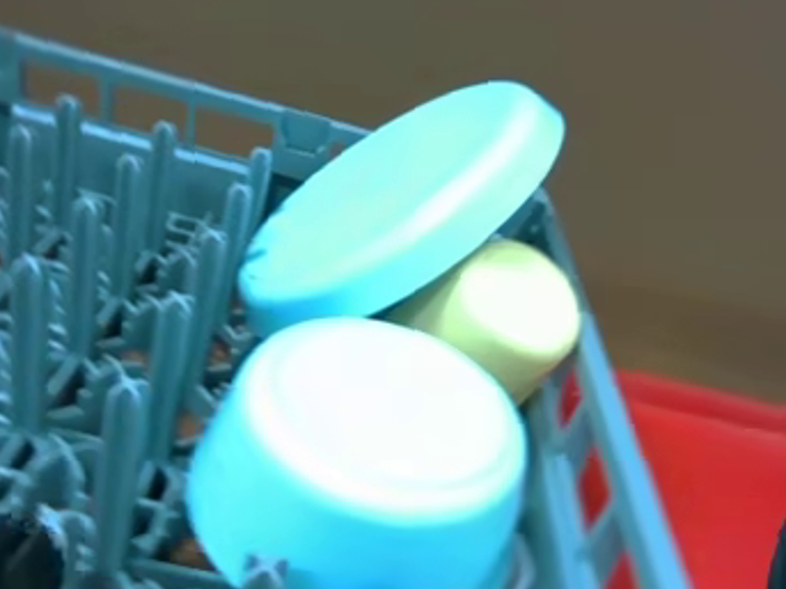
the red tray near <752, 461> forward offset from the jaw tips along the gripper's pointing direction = 26 centimetres
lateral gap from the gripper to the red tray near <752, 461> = right 19 centimetres
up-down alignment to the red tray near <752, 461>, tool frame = down 20 centimetres
